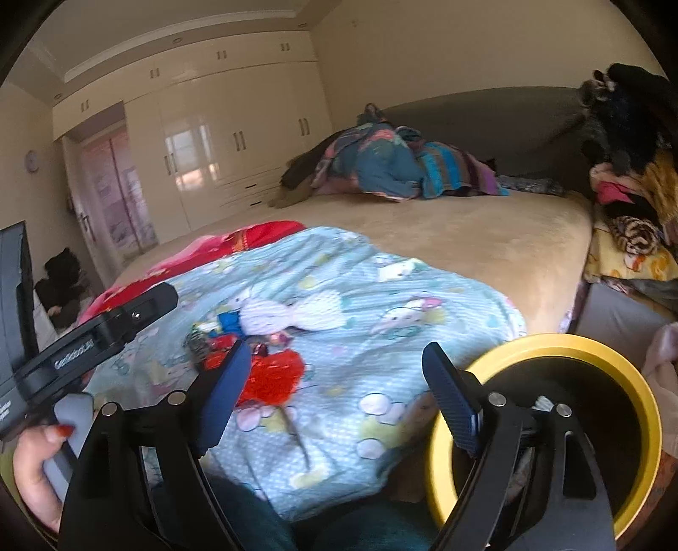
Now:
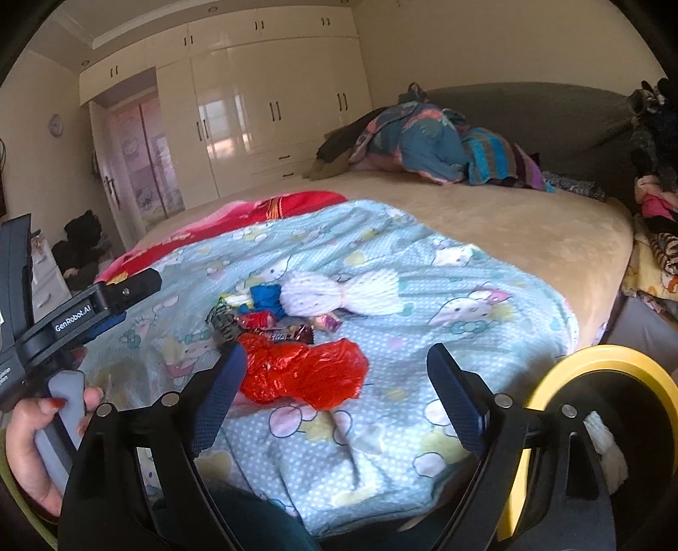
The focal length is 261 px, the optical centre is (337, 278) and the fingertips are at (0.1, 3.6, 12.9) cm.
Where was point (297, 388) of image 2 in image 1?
[254, 390]
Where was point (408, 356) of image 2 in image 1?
[348, 361]
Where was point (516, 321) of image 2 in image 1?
[448, 323]
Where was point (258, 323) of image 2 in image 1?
[225, 344]
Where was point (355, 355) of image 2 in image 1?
[297, 361]
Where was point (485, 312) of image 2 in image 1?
[419, 318]
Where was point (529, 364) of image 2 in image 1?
[460, 359]
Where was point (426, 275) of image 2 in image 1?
[367, 291]
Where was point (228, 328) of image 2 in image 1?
[201, 350]
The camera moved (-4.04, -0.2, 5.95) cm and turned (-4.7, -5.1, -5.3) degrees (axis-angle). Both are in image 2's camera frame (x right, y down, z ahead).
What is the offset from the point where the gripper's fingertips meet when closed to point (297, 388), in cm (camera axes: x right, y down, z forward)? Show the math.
In image 1: (254, 390)
Lens distortion: too large to triangulate
Depth by eye ≈ 20.2 cm
Right of the camera ≈ -3.4 cm
Down from the camera ≈ 9.2 cm
From the fingertips = (right, down, depth) − fingertips = (-3.4, 9.2, 20.2) − (0.1, 3.6, 12.9) = (-3.5, 5.6, 7.3) cm
Would the fingertips close on that exact spot? no
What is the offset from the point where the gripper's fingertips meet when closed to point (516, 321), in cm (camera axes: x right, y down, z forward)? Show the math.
In image 1: (448, 323)
Lens distortion: too large to triangulate
Depth by eye ≈ 24.9 cm
Right of the camera ≈ 21.0 cm
Down from the camera ≈ 5.1 cm
From the fingertips = (right, down, depth) − fingertips = (21.0, 5.1, 24.9) − (0.1, 3.6, 12.9) = (20.9, 1.5, 12.0) cm
Would the fingertips close on that exact spot? no
